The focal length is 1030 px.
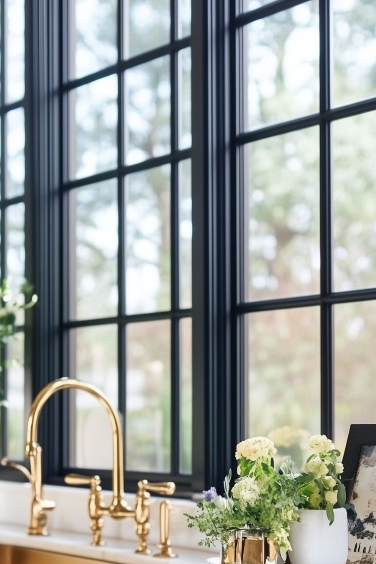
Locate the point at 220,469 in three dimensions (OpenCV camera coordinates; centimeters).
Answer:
(8, 46, 250)

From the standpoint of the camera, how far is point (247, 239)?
2.59 m

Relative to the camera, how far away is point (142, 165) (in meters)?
2.87

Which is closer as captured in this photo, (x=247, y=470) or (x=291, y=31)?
(x=247, y=470)

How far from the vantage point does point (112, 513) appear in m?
2.44

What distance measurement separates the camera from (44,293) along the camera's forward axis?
10.4ft

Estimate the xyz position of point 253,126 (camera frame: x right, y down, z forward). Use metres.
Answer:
(0.17, -0.40, 2.69)

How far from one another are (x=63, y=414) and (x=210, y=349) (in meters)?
0.81

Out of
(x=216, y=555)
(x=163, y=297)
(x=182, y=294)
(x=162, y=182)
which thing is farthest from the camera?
(x=162, y=182)

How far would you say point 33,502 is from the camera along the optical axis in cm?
265

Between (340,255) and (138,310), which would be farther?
(340,255)

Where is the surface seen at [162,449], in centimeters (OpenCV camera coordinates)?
(-10, 65, 398)

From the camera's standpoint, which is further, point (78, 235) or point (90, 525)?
point (78, 235)

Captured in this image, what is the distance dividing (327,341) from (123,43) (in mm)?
1214

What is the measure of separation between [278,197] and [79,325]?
6552 mm

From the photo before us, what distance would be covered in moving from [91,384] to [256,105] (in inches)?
193

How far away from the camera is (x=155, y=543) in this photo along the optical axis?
8.16ft

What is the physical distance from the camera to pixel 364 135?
874cm

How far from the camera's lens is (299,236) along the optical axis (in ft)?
30.0

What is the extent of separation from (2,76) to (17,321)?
0.82m

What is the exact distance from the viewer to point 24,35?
10.7 feet

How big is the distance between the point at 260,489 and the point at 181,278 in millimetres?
1072

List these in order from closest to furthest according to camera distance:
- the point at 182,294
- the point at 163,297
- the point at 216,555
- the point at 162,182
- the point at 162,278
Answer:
1. the point at 216,555
2. the point at 182,294
3. the point at 162,278
4. the point at 163,297
5. the point at 162,182
